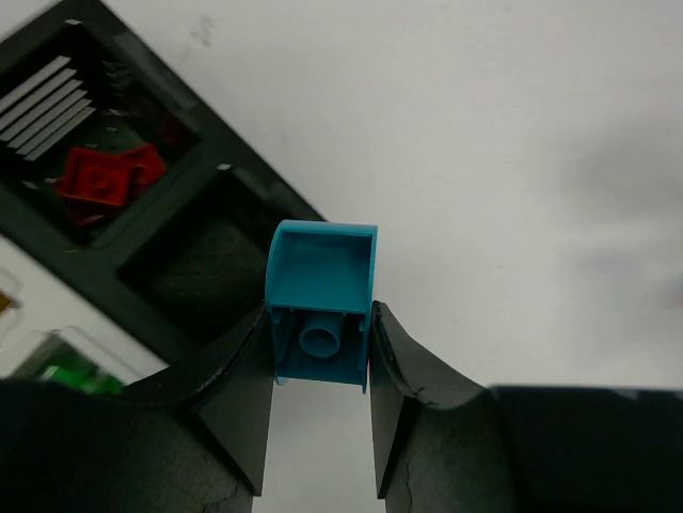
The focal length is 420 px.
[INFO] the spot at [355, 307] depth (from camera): 129 millimetres
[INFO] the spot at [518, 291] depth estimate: 437 millimetres
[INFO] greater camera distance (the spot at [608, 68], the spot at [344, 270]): the spot at [608, 68]
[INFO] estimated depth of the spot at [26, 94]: 202 millimetres
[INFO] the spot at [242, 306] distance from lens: 313 millimetres
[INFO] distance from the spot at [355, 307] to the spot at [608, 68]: 550 millimetres
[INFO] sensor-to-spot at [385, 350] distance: 99 millimetres
